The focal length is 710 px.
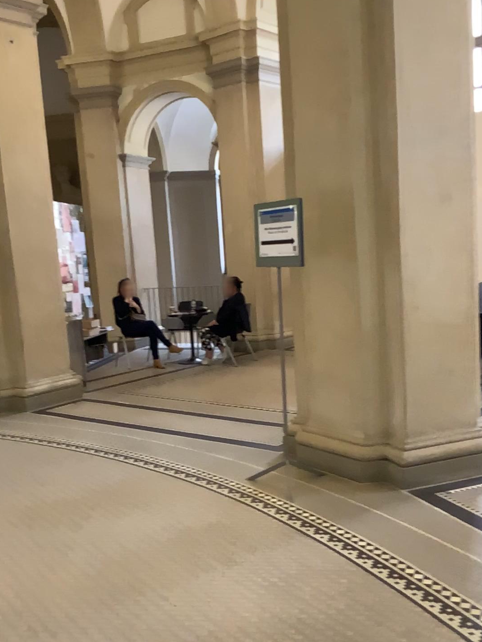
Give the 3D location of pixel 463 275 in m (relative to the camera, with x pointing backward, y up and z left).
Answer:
(-4.57, 0.29, -1.42)

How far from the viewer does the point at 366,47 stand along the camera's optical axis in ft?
14.4

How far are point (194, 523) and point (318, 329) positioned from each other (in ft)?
4.83

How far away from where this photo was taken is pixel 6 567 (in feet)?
11.7

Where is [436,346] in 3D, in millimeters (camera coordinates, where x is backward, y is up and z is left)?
(-4506, -160, -1235)

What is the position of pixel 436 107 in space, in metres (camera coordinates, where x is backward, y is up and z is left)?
(-4.35, 1.28, -1.18)

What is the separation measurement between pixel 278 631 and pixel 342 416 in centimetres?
203

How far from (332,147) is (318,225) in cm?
48

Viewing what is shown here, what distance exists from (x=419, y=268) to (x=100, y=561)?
251cm

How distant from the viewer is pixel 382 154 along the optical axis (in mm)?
4371

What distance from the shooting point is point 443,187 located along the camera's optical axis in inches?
175

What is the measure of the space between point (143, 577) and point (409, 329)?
7.12 feet

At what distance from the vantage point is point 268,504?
13.9 ft

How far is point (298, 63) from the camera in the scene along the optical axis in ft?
15.4

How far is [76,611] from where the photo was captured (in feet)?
10.1

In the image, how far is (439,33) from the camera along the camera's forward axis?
4305 millimetres

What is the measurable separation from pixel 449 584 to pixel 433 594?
12 centimetres

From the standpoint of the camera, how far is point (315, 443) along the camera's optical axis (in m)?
4.77
